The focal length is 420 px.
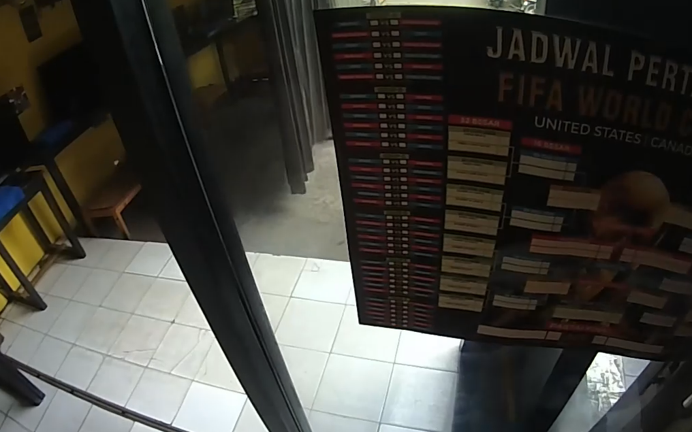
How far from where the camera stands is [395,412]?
1593 millimetres

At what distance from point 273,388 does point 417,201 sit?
1.422 ft

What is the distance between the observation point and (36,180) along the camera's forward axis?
8.029 feet

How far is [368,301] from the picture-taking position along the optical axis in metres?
0.44

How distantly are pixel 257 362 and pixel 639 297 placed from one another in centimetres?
50.0

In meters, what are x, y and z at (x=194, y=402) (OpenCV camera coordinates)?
(-0.709, 0.853, 1.716)

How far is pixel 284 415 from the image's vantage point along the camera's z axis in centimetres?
66.9

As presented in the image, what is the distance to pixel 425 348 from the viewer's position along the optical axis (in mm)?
1929

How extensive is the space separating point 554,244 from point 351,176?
18.3cm

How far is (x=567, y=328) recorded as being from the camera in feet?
1.27

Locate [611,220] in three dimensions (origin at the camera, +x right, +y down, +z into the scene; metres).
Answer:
(0.223, -0.006, 0.302)

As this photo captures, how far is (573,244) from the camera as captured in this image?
1.065 ft

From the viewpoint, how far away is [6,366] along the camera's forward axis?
1669 millimetres

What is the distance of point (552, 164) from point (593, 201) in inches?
2.02

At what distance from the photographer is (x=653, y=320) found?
344mm

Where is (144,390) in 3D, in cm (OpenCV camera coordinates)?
(-99.3, 82.9, 175.5)
